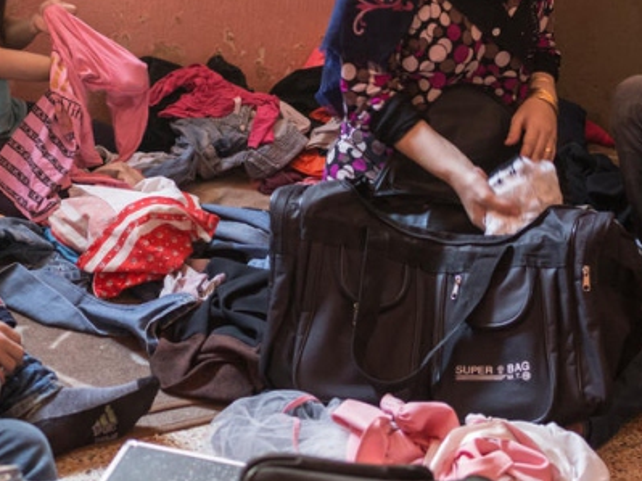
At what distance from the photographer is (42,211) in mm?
3174

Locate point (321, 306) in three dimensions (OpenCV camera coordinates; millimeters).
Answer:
(0, 144, 2519)

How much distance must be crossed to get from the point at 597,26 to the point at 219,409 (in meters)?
2.14

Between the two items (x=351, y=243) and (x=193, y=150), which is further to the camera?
(x=193, y=150)

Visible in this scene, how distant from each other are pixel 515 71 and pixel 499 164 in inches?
9.6

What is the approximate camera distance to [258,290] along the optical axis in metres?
2.82

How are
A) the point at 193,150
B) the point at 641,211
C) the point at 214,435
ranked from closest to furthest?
1. the point at 214,435
2. the point at 641,211
3. the point at 193,150

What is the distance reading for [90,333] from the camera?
109 inches

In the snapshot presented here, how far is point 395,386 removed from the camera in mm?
2455

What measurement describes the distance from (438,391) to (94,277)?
0.96 metres

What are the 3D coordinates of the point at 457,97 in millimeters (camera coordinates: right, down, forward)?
(332, -348, 2772)

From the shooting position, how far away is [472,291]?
8.13 feet

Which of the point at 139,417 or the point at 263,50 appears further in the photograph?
the point at 263,50

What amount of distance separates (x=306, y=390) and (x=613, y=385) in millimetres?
664

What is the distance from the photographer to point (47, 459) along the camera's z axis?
190 centimetres

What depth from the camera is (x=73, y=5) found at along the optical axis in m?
3.50

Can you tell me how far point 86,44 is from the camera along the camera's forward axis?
10.9 ft

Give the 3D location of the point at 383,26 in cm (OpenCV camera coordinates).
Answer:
(15, -50, 267)

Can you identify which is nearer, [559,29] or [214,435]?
[214,435]

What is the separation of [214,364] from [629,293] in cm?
94

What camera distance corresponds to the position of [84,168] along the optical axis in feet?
11.1

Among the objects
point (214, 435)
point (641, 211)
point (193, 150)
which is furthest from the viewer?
point (193, 150)

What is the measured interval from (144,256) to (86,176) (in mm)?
495
